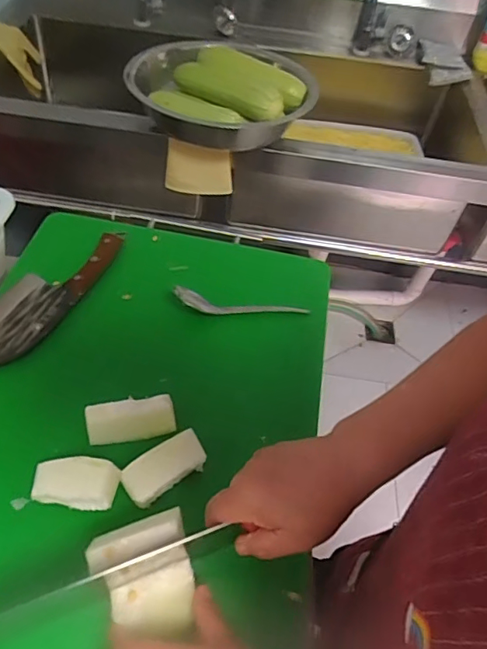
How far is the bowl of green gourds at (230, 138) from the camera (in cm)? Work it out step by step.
Edge pixels: (122, 73), (312, 109)
Real size across the view ≈ 35.3 cm
Apparent size = √((312 − 122)² + (109 − 73)²) = 193 px
Focal length ≈ 510 px
Depth = focal length × real size / apparent size = 510 × 35.3 / 193 = 93.3 cm
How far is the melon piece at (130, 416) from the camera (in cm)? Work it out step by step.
Edge pixels: (86, 427), (175, 413)
Real size across the view ≈ 9.2 cm
Apparent size = √((175 − 86)² + (427 − 413)²) = 90 px
Depth = focal length × real size / apparent size = 510 × 9.2 / 90 = 52.1 cm
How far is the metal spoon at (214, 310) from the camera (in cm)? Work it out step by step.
Edge pixels: (172, 289), (309, 313)
Real size across the view ≈ 17.1 cm
Apparent size = √((309 − 172)² + (313 − 289)²) = 139 px
Depth = focal length × real size / apparent size = 510 × 17.1 / 139 = 62.7 cm
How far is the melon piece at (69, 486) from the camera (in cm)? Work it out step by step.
Edge pixels: (34, 474), (117, 489)
Real size across the view ≈ 7.6 cm
Apparent size = √((117 − 34)² + (489 − 474)²) = 84 px
Depth = focal length × real size / apparent size = 510 × 7.6 / 84 = 46.1 cm
